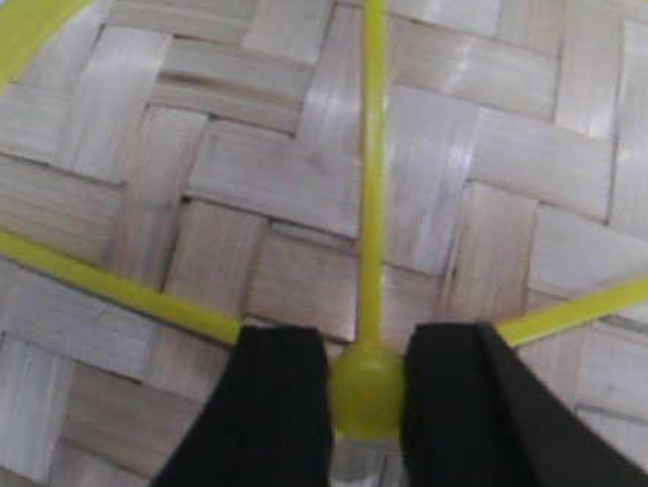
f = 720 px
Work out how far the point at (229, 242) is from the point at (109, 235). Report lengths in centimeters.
I'd say 2.3 centimeters.
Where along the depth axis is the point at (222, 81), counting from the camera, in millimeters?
It's 138 millimeters away.
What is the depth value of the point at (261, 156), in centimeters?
Roughly 13.4 centimeters from the viewpoint.
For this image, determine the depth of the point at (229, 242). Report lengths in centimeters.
Roughly 13.3 centimeters.
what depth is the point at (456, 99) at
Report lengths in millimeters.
Maybe 136 millimeters.
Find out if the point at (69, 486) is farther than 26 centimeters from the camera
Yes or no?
No
